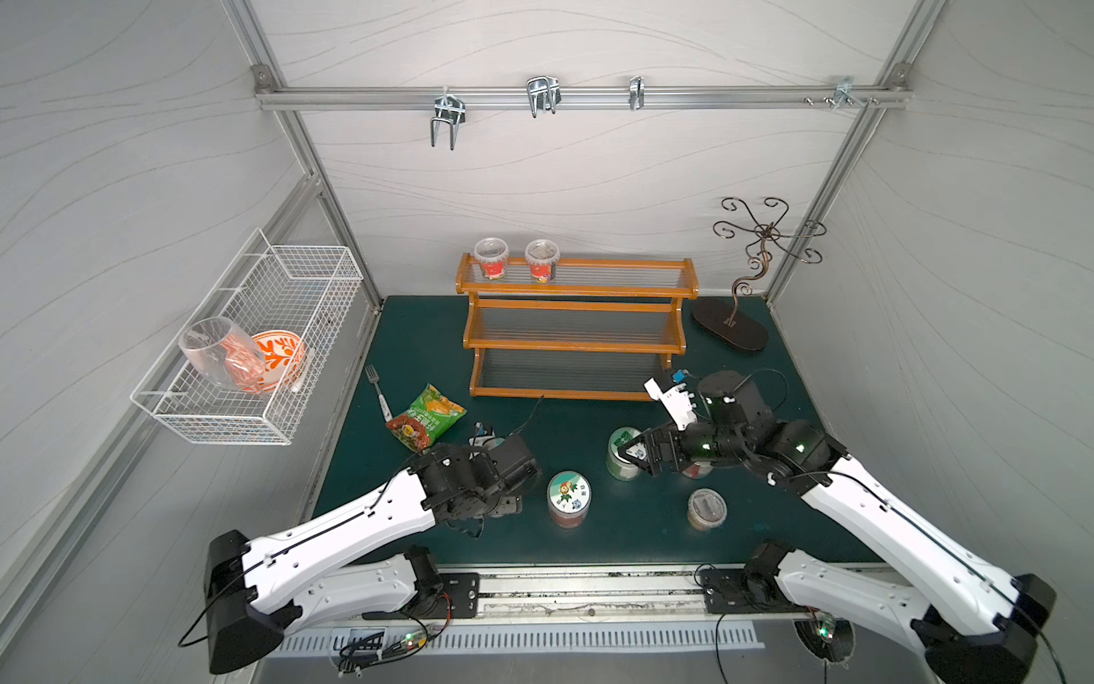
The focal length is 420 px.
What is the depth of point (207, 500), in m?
0.655
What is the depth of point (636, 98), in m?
0.801
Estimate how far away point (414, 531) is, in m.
0.478
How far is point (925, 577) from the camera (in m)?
0.424
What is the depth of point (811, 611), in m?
0.738
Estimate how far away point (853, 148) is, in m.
0.912
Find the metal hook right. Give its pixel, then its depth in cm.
(845, 86), 78.8 cm
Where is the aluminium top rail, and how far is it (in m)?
(265, 97), 0.799 m
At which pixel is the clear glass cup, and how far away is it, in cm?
(213, 345), 48.3 cm
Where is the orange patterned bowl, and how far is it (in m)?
(284, 353), 0.690 m
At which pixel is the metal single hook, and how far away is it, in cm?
(636, 96), 80.4 cm
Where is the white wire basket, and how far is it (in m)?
(247, 365), 0.564 m
